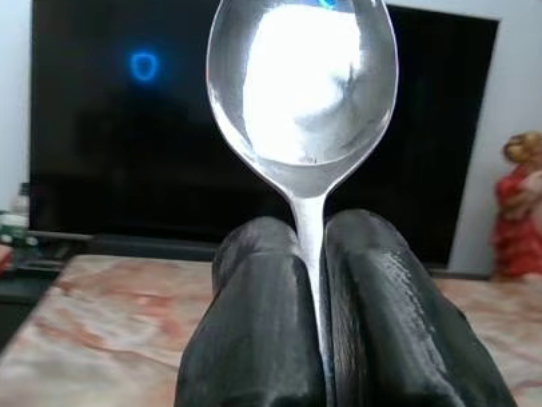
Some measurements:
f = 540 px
(1) Please verify whether the lens is less than 20 cm from the spot at pixel <281, 126>. (yes/no)
Solution: Yes.
(2) Please verify whether the lens is less than 30 cm from the spot at pixel <358, 38>. (yes/no)
Solution: Yes.
(3) Please verify whether the lens is less than 20 cm from the spot at pixel <254, 6>. (yes/no)
Solution: Yes.
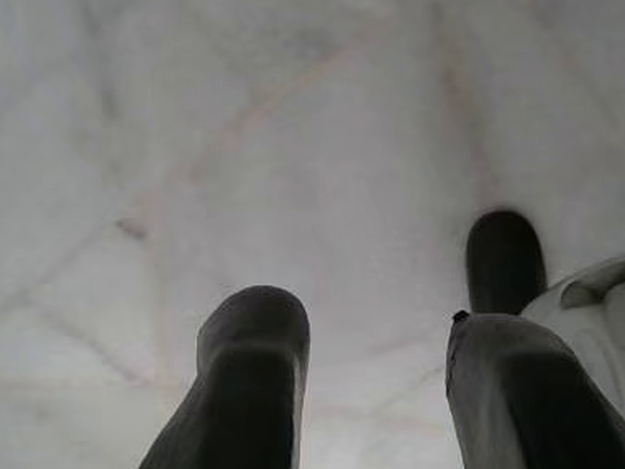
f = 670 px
(4) Please verify whether the lens is less than 30 cm from the spot at pixel <425, 243>. (yes/no)
Solution: No.
(5) Please verify whether the lens is less than 10 cm from the spot at pixel <561, 422>. (yes/no)
Solution: Yes.
(6) Please verify whether the lens is less than 100 cm from the spot at pixel <15, 109>. (yes/no)
Solution: Yes.
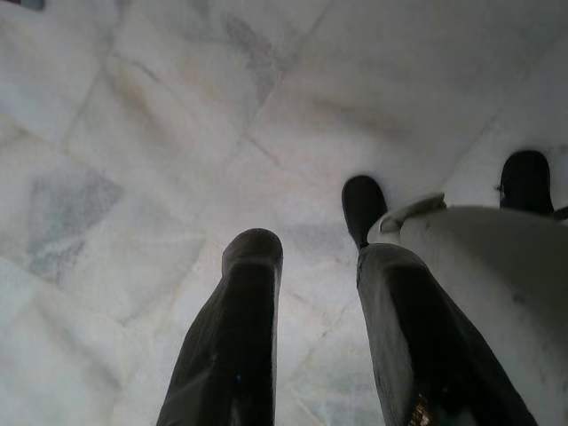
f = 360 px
(7) Please verify whether the lens is less than 30 cm from the spot at pixel <540, 58>. (yes/no)
Solution: No.
(8) Please verify whether the lens is less than 100 cm from the spot at pixel <187, 24>. (yes/no)
Solution: Yes.
(9) Please verify whether the lens is less than 40 cm from the spot at pixel <297, 247>. (yes/no)
Solution: No.
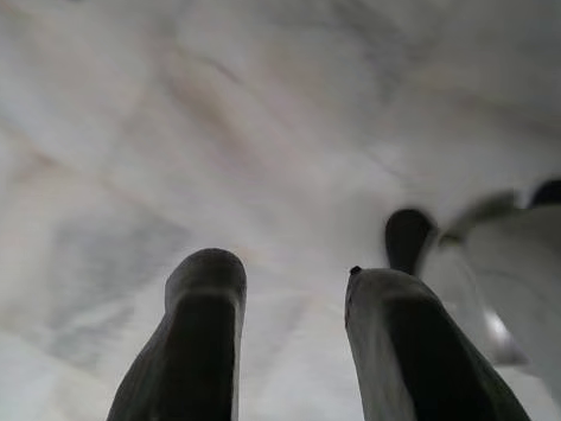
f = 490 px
(10) Please verify whether the lens is less than 41 cm from the spot at pixel <426, 52>. (yes/no)
Solution: No.
(11) Please verify whether the lens is less than 4 cm from the spot at pixel <424, 321>. (yes/no)
Solution: No.
(12) Please verify whether the lens is less than 100 cm from the spot at pixel <205, 237>. (yes/no)
Solution: Yes.
